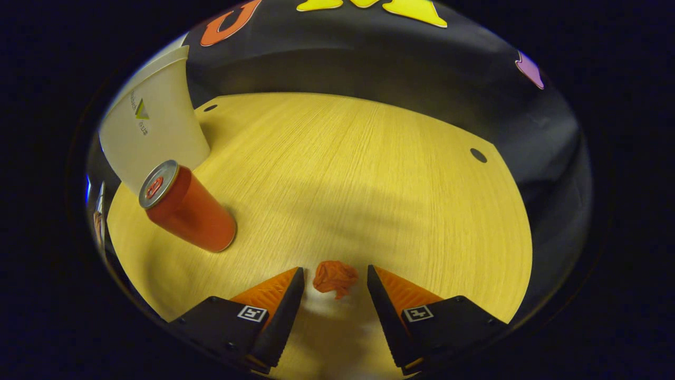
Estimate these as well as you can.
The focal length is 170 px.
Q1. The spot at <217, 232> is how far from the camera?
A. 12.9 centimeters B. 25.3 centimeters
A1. A

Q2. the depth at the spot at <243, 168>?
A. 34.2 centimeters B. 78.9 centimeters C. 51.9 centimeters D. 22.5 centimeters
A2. D

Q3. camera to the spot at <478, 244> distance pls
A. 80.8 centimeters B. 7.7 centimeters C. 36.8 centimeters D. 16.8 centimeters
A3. D

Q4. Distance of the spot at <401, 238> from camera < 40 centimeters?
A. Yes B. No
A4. A

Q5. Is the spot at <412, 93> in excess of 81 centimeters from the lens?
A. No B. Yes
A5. A

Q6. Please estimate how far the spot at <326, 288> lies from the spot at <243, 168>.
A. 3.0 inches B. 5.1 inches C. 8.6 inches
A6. C

